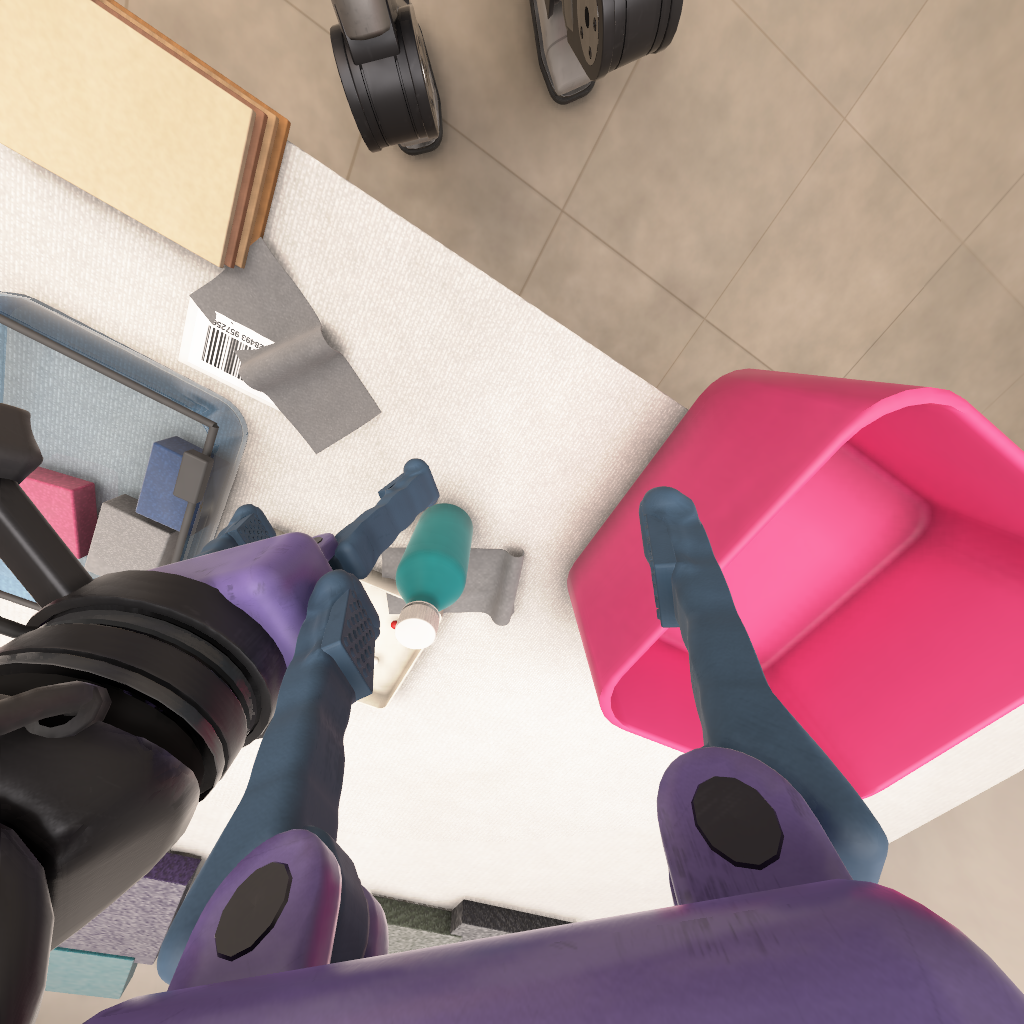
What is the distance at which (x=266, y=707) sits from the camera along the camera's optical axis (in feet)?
0.379

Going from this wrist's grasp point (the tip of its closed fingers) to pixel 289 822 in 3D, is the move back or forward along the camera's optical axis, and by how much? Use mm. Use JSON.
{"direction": "back", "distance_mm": 72}

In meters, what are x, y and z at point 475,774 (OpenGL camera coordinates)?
(-0.058, -0.415, -0.578)

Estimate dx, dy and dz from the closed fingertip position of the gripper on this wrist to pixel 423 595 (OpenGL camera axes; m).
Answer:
(-0.061, -0.043, -0.133)

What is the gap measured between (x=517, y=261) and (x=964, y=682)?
3.387ft

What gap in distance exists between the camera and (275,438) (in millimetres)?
347

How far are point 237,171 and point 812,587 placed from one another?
2.150 feet

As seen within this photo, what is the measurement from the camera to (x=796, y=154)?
82.7cm

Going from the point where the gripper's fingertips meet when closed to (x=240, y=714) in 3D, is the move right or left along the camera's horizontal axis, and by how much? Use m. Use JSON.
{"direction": "left", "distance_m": 0.074}

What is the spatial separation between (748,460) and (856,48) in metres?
1.196

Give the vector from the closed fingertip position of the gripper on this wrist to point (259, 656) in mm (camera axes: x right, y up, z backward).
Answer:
(-72, -25, 24)

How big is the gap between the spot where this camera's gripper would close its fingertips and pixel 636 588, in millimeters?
193

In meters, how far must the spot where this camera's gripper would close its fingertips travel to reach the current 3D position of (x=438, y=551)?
0.167

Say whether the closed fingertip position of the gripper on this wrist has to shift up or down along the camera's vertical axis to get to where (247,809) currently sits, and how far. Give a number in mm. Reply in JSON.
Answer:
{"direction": "down", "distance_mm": 34}

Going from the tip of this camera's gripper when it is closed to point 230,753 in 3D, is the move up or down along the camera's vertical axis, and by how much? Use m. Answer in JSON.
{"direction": "down", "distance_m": 0.050}

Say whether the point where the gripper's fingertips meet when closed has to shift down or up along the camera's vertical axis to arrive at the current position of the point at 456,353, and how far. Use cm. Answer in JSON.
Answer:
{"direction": "up", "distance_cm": 15.7}

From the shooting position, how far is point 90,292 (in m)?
0.293

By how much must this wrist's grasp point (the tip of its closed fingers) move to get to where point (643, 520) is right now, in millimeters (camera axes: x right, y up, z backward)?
(47, 15, 15)

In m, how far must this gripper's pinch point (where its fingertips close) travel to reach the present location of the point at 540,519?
0.260

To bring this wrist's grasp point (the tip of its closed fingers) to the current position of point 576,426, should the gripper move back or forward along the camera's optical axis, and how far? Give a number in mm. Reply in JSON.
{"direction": "forward", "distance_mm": 216}
